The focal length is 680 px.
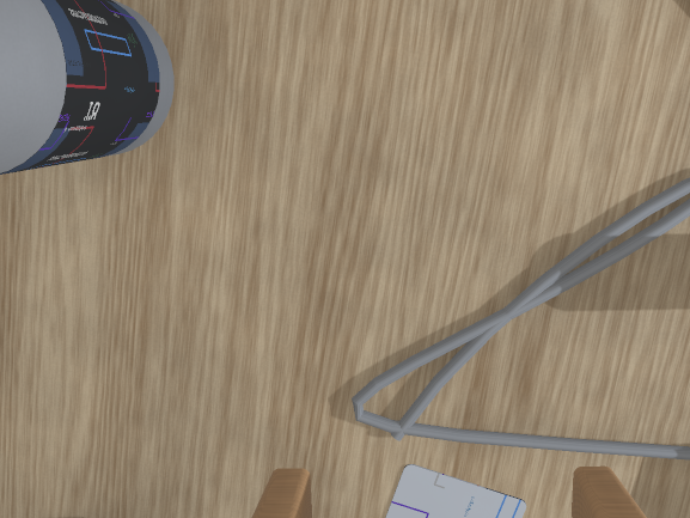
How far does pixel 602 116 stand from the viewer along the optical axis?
0.25 meters

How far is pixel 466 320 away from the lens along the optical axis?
0.27m

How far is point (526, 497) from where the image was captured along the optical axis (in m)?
0.28

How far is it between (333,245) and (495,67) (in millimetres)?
90

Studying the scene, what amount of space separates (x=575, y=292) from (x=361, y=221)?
88 millimetres

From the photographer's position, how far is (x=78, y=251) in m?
0.28

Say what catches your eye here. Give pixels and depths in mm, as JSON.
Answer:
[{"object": "bottle", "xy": [5, 74], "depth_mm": 159}]

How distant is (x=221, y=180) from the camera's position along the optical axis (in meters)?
0.26

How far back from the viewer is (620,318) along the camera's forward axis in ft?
0.86

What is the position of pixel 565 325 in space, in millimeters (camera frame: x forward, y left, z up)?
(264, -87, -26)

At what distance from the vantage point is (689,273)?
0.837ft

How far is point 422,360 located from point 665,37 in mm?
148

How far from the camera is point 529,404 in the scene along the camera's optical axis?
0.27 m

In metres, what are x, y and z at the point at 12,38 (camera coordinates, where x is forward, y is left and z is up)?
(0.159, 0.076, 0.050)
